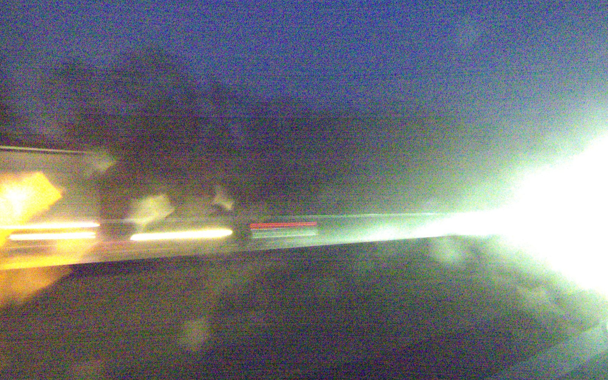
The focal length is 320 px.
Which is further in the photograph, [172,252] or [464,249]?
[172,252]

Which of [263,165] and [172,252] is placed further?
[263,165]

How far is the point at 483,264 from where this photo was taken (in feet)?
14.4

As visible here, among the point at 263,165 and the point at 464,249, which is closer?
the point at 464,249

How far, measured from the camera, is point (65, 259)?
1214 cm

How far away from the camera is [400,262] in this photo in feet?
11.9

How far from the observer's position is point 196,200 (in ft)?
107

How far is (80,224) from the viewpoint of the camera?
1228 centimetres

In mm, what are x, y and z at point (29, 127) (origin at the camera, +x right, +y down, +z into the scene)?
(-9866, -2164, 11543)

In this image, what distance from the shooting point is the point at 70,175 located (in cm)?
1211

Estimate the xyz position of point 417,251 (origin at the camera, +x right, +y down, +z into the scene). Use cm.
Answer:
(134, 70, 376)

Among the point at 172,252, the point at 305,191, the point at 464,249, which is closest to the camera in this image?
the point at 464,249

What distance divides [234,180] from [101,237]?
2590 centimetres

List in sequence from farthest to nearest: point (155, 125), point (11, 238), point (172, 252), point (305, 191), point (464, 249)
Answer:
point (305, 191) → point (155, 125) → point (11, 238) → point (172, 252) → point (464, 249)

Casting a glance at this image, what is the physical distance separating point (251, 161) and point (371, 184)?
19877 mm

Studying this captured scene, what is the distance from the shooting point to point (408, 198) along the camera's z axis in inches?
1978

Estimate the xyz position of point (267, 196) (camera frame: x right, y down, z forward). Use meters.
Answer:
(-4.23, 0.69, 36.60)

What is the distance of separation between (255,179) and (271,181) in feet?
15.9

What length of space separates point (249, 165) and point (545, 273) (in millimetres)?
33093

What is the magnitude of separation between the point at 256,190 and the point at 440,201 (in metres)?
32.6

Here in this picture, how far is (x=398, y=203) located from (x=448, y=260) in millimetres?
44592

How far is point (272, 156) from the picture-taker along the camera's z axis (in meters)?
42.8

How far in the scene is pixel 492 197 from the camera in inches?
2380
